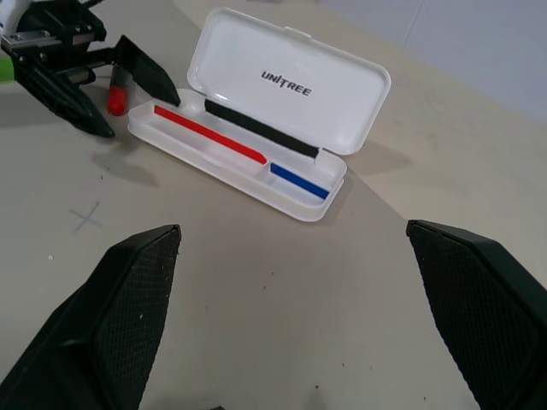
**At what distance from the camera does the red marker at column 114, row 92 appear (meters)? Round it.**
0.30

**At what distance from the camera does pixel column 189, row 155 appear (meters)? Round it.**
0.27

**At what distance from the camera does pixel column 181, row 203 appear (meters)? Round it.**
0.25

**At what distance from the camera does pixel column 497, row 154 appear (meters)? Round it.**
0.41

**At what distance from the camera does pixel column 222, row 67 appear (meters)? Round it.**
0.31

**At what distance from the camera does pixel column 297, row 196 appear (meters)? Round it.**
0.28

**Tell me if pixel column 480, row 172 is nearer to the camera than 0.23 m.**
no

**Please give distance of pixel column 297, row 196 from the red marker at column 114, row 92. Measure in meters. Round it.**
0.19

